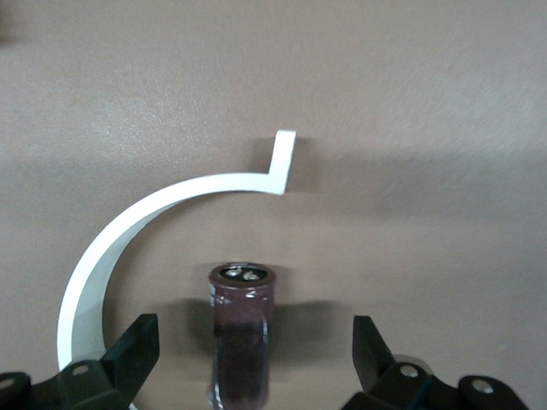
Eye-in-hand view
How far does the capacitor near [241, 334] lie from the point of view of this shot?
Along the camera's viewing axis, the capacitor near [241, 334] is 137 millimeters out.
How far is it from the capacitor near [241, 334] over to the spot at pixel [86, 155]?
As the crow flies, the capacitor near [241, 334] to the spot at pixel [86, 155] is 109 millimeters.
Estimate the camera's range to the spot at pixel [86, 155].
The picture puts the spot at pixel [86, 155] at a depth of 155 millimeters.
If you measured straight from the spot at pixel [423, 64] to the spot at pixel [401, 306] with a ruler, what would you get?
Taking depth into account, the spot at pixel [423, 64] and the spot at pixel [401, 306] are 112 millimeters apart.
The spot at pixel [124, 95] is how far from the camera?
The spot at pixel [124, 95] lies at roughly 150 millimeters from the camera.
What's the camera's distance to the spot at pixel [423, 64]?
The distance from the camera to the spot at pixel [423, 64] is 144 millimeters.
